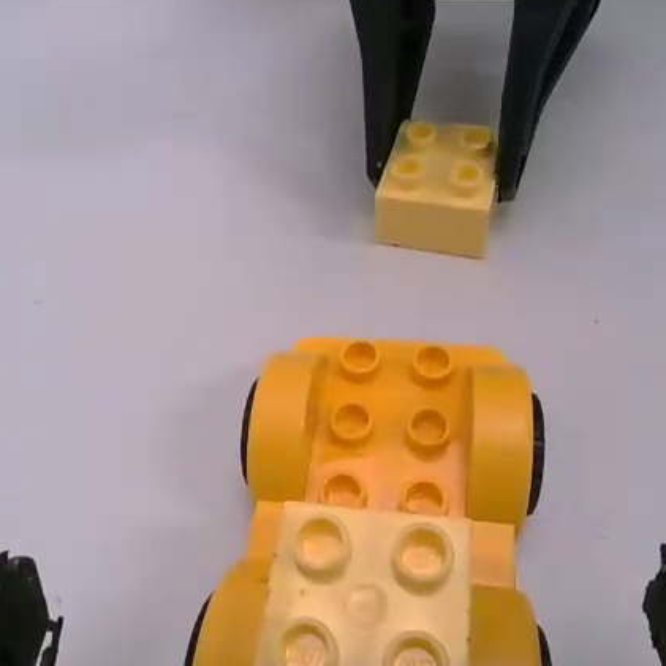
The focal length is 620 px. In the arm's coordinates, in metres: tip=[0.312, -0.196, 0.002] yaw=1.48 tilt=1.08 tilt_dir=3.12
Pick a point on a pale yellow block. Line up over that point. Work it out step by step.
Pale yellow block: at (366, 608)
Where the gripper would land: (342, 595)
Offset right in the image ≈ 0.004 m
Offset up in the image ≈ -0.002 m
Image right, in the arm's axes = (cos(yaw), sin(yaw)) = (cos(1.48), sin(1.48)) = (0.091, 0.996)
Image up, in the arm's axes = (-sin(yaw), cos(yaw)) = (-0.996, 0.091)
Move = offset right × image right + offset up × image up = 0.004 × (0.091, 0.996) + (-0.002) × (-0.996, 0.091) = (0.002, 0.004) m
Target = tip + move = (0.312, -0.196) + (0.002, 0.004) = (0.314, -0.192) m
Length of the move = √(0.002² + 0.004²) = 0.004 m
Already lined up (within 0.02 m)? 0.004 < 0.02, so yes
